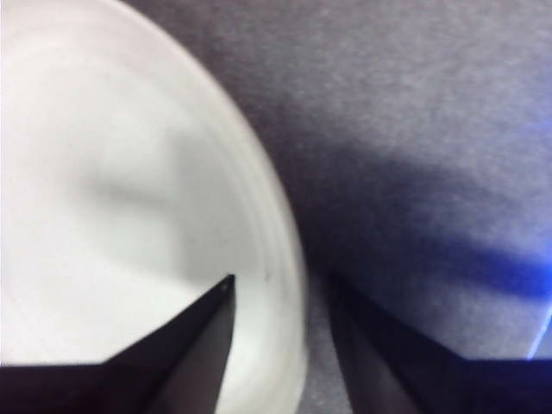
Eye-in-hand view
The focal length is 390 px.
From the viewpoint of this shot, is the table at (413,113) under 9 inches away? Yes.
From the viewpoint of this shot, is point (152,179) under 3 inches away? No.
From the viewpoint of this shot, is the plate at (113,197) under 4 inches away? No.
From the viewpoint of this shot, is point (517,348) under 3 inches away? No.
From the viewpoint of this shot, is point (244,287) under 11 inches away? Yes.
